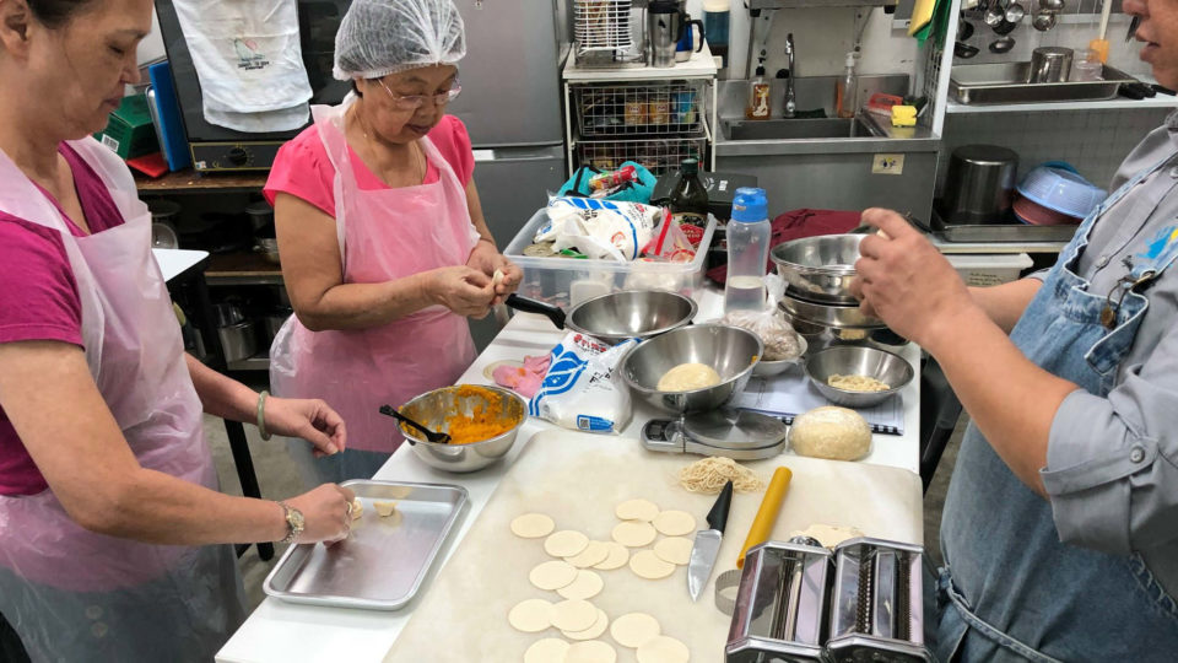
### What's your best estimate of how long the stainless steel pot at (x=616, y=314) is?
About 1.2 ft.

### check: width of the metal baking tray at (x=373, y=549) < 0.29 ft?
No.

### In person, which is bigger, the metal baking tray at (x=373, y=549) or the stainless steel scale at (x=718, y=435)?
The metal baking tray.

